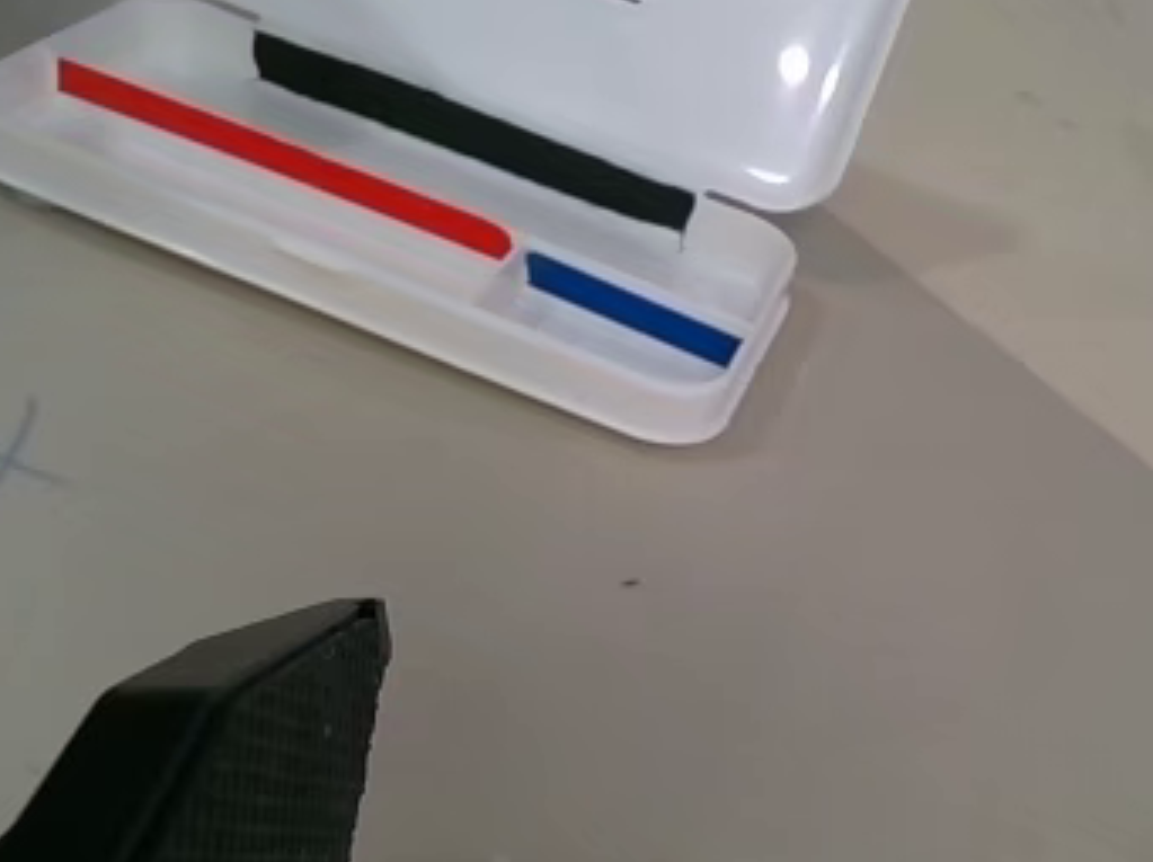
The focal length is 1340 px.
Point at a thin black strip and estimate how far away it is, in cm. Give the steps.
Location: (383, 99)
Edge pixels: (256, 52), (690, 214)
Size in pixels = √((690 − 256)² + (214 − 52)²) = 463 px
Physical size ≈ 12.1 cm
Depth = focal length × physical size ÷ size in pixels = 1340 × 12.1 ÷ 463 = 35.0 cm
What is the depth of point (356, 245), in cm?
30.2
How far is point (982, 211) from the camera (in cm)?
44.1
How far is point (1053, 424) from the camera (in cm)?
36.3
